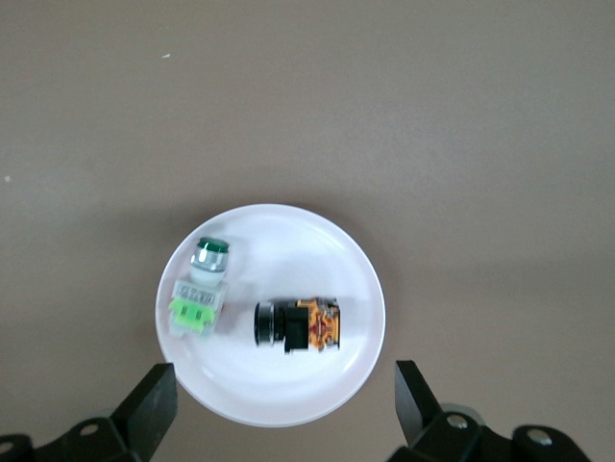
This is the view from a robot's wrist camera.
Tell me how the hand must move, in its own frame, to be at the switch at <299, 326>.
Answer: Right 0.4cm; down 2.7cm; forward 12.1cm
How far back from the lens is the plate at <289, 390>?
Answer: 32.4cm
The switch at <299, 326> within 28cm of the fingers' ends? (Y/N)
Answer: Y
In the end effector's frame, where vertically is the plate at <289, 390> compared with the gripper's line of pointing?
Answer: Down 9.6cm
